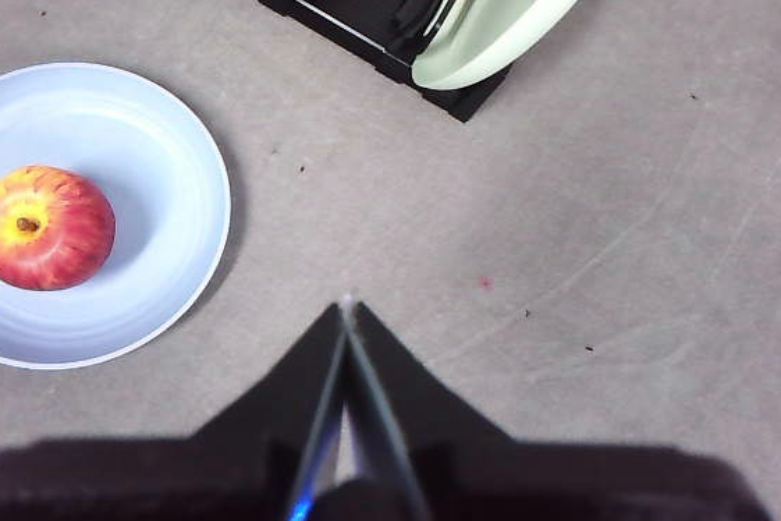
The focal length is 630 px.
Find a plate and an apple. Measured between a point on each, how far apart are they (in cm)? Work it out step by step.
Plate: at (95, 121), depth ≈ 44.3 cm
Apple: at (46, 223), depth ≈ 35.4 cm
Offset in the image plane ≈ 6.8 cm
Depth offset = 44.3 - 35.4 = 8.9 cm
Total distance = √(offset in the image plane² + depth offset²) = √(6.8² + 8.9²) = 11.2 cm
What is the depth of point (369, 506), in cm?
8.1
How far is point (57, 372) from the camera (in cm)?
39.4
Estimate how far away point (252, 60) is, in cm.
48.1
